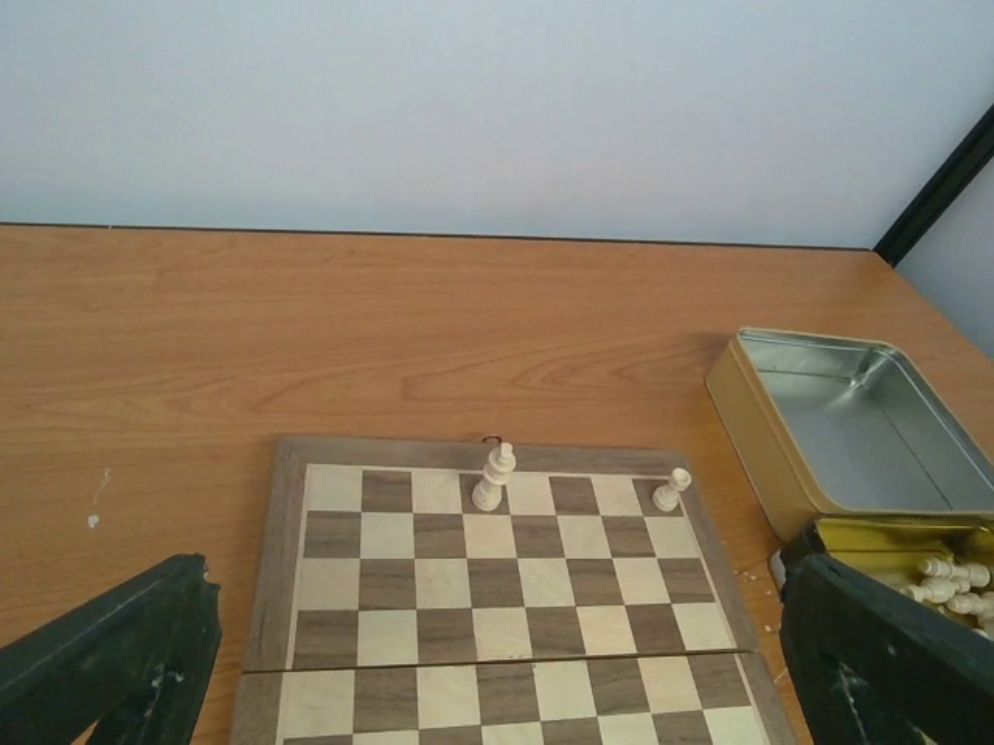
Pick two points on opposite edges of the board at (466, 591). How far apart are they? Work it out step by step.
Real size: about 28.4 cm
Opposite edges: (257, 591), (736, 591)
Size in the image = 736 - 257 = 479 px
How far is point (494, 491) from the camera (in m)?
0.369
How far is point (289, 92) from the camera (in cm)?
51.0
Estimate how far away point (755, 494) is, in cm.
47.1
